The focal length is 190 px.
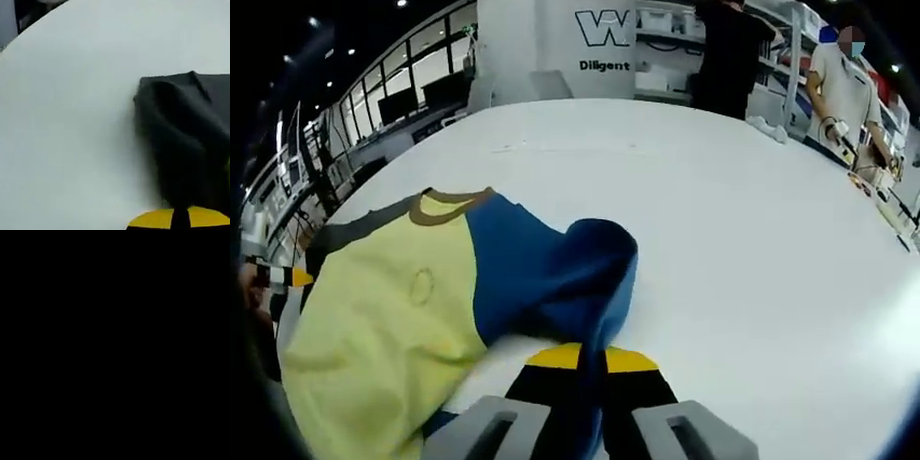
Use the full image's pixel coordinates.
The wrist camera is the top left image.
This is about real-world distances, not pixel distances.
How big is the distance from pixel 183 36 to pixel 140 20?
0.301ft

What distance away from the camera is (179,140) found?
14.1cm

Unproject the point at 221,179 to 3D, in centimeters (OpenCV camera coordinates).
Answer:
(8.0, 5.1, 12.3)

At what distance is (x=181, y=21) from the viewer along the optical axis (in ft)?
1.161

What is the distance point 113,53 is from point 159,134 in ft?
0.479

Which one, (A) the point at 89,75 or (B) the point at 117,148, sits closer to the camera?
(B) the point at 117,148

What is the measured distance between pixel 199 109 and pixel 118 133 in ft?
0.243

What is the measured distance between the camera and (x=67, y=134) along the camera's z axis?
0.553ft

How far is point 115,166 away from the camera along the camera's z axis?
14.9cm

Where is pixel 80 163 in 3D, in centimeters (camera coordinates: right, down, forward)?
(-3.0, 3.8, 15.2)

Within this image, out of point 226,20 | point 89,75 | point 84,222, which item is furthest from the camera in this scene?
point 226,20

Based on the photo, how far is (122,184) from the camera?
13.9 centimetres

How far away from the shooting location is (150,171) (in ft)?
0.477

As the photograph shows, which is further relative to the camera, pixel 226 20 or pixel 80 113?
pixel 226 20

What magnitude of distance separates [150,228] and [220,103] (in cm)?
15.8

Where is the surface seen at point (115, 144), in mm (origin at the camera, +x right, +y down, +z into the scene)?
(0, 25, 162)

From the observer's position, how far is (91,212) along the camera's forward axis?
12.5 centimetres

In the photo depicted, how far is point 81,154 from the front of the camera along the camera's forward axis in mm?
157

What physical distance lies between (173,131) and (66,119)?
0.333 feet

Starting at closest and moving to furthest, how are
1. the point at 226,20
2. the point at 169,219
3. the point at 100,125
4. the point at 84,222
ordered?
the point at 169,219 → the point at 84,222 → the point at 100,125 → the point at 226,20

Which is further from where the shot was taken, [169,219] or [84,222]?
[84,222]

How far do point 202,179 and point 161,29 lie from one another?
0.925 feet

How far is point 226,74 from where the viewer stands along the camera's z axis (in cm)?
23.6
